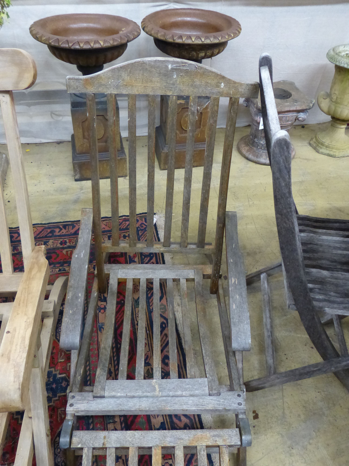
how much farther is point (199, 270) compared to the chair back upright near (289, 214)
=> 0.64 m.
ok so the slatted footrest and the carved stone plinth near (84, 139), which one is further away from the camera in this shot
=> The carved stone plinth.
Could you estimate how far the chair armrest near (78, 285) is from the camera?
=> 1.62 m.
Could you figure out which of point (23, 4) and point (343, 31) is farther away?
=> Point (343, 31).
